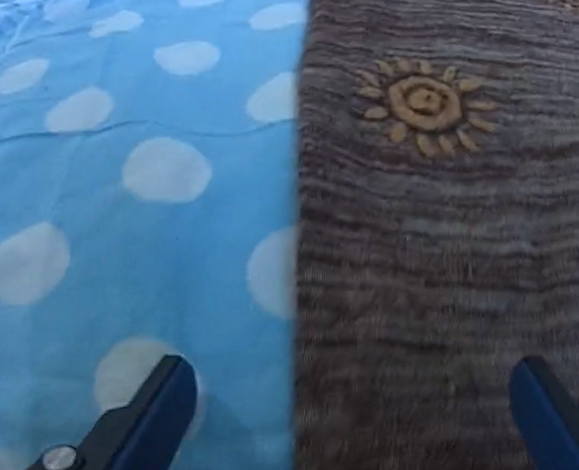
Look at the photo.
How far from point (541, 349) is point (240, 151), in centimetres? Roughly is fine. 12
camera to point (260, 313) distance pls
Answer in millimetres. 132
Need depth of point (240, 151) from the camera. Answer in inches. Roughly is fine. 7
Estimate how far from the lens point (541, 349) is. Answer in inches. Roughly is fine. 5
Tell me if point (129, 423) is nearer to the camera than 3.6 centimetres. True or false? False
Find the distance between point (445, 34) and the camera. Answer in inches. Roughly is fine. 8
